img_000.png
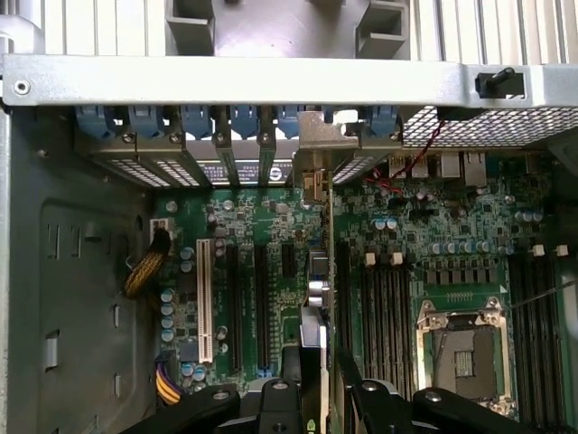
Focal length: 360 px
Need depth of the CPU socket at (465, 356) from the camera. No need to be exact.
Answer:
0.28m
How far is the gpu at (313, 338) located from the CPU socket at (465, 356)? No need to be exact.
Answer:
0.21m
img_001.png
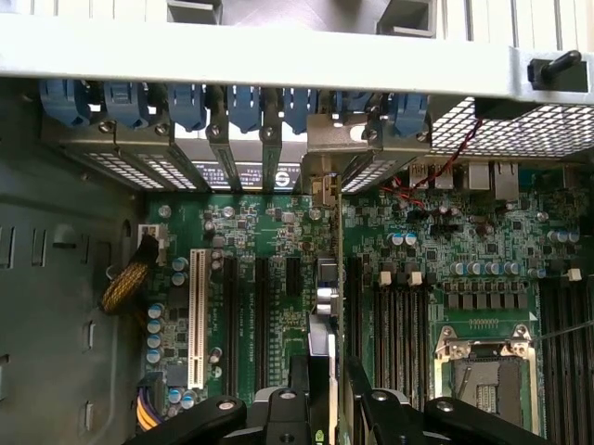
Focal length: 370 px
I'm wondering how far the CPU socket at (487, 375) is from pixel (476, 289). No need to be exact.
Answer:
0.06m
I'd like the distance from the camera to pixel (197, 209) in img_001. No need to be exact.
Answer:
0.25m
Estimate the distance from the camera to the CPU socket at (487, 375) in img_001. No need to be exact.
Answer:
0.25m
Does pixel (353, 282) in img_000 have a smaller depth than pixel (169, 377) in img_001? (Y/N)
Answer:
N
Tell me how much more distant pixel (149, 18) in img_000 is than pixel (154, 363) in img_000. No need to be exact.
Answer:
0.07m
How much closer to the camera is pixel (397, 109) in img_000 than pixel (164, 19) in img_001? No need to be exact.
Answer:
0.12m
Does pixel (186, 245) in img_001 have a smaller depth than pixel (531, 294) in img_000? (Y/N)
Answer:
Y
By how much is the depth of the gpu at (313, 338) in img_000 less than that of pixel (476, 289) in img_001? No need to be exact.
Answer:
0.13m
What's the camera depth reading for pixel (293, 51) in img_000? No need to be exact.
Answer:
0.30m
